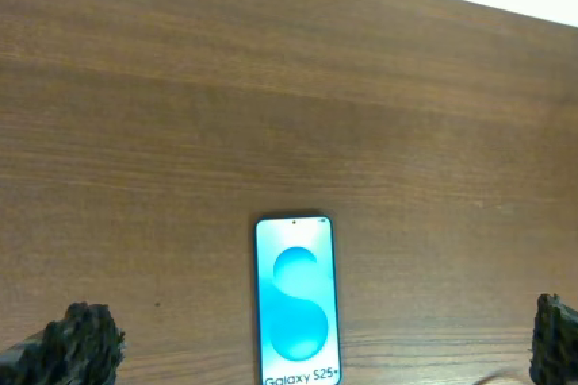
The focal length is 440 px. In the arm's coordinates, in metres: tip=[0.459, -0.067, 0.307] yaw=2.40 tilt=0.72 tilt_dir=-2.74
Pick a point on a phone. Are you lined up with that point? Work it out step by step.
Phone: at (295, 270)
Where the gripper would land if it went straight down: (204, 272)
Offset right in the image ≈ 0.081 m
Offset up in the image ≈ 0.001 m
Image right, in the arm's axes = (cos(yaw), sin(yaw)) = (cos(2.40), sin(2.40)) = (-0.737, 0.675)
Image up, in the arm's axes = (-sin(yaw), cos(yaw)) = (-0.675, -0.737)
Move = offset right × image right + offset up × image up = 0.081 × (-0.737, 0.675) + 0.001 × (-0.675, -0.737) = (-0.060, 0.054) m
Target = tip + move = (0.459, -0.067) + (-0.060, 0.054) = (0.399, -0.013) m
Length of the move = √((-0.060)² + 0.054²) = 0.081 m
Lined up (within 0.02 m)? 0.081 ≥ 0.02, so no
